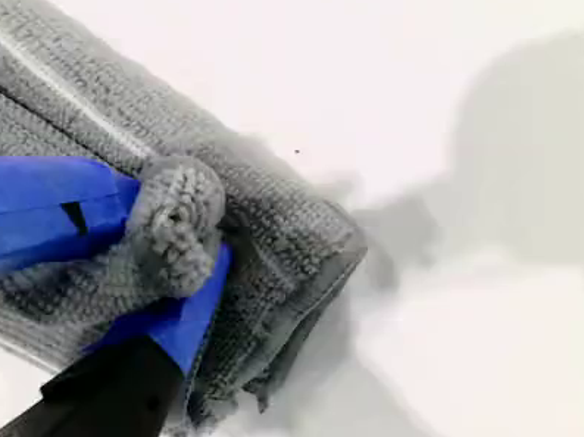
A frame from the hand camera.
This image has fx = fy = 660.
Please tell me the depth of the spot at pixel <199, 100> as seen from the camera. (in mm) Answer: 161 mm, roughly.
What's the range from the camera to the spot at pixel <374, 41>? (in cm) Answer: 15 cm, roughly.
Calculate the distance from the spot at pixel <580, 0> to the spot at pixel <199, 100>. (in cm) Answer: I get 9 cm.
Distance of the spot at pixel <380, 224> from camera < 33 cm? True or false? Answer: true
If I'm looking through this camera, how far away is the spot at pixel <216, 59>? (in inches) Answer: It's roughly 6 in from the lens.
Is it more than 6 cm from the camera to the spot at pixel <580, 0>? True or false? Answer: true
